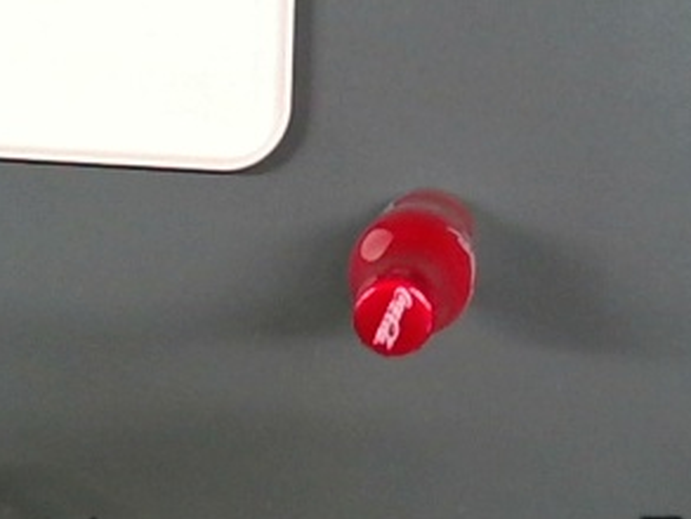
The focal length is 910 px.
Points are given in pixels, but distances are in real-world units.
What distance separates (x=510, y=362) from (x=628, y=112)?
145 mm

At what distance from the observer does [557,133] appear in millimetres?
459

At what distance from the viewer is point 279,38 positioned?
46.7cm

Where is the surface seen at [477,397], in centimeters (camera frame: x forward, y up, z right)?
(48.7, -7.4, 7.1)

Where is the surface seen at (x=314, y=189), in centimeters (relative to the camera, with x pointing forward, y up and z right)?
(48.0, 3.7, -1.5)

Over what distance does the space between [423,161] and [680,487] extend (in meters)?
0.223

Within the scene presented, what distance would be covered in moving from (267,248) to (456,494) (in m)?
0.168

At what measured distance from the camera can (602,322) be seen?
47.2cm

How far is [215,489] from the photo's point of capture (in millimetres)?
514

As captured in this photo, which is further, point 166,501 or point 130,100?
point 166,501

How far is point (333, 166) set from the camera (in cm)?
47.7

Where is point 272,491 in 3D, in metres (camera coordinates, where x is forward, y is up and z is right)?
(0.510, -0.128, -0.039)

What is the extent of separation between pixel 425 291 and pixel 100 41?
26.5cm

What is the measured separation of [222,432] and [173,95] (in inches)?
7.24

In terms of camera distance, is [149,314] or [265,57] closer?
[265,57]

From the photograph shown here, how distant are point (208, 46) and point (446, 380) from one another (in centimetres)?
21.6

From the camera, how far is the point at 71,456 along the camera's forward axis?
1.710 ft

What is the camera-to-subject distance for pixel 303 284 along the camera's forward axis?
19.24 inches

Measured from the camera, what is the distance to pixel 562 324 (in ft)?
1.557

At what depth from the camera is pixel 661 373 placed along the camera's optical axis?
0.472 metres
